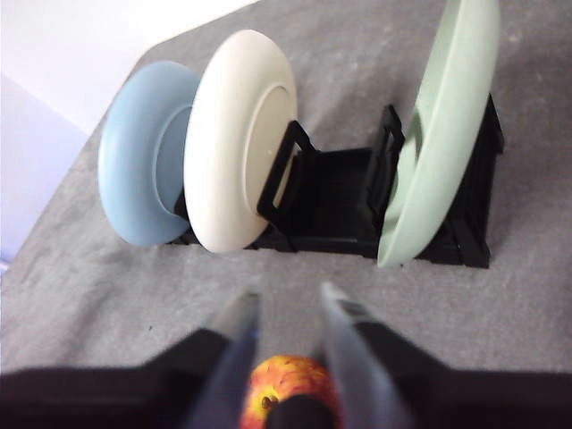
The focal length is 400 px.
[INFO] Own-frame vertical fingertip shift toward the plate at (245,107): up
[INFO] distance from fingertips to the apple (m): 0.171
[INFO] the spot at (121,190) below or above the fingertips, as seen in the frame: above
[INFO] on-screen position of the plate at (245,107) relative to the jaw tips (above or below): above
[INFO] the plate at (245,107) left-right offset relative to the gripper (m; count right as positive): -0.036
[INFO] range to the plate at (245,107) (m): 0.297
